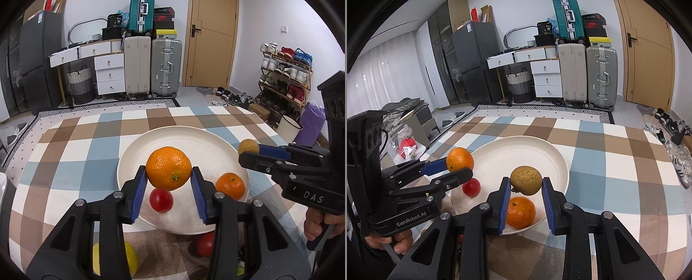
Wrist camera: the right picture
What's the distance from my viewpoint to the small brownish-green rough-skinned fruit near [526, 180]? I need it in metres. Approximately 0.125 metres.
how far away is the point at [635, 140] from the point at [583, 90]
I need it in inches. Approximately 56.2 inches.
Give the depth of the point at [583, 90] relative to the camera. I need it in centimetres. The camera is 142.6 centimetres from the point at [583, 90].
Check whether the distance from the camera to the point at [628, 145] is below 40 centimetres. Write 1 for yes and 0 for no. 1
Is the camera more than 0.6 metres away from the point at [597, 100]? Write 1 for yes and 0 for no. 1
